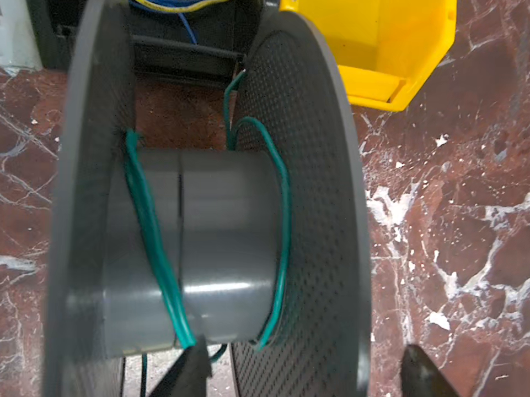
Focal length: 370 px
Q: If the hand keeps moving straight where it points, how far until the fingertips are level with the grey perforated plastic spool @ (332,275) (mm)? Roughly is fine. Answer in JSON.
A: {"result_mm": 19}
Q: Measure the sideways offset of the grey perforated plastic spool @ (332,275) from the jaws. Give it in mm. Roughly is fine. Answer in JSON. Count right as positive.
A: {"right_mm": 9}
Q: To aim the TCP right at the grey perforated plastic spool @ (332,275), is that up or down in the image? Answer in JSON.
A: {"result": "up"}
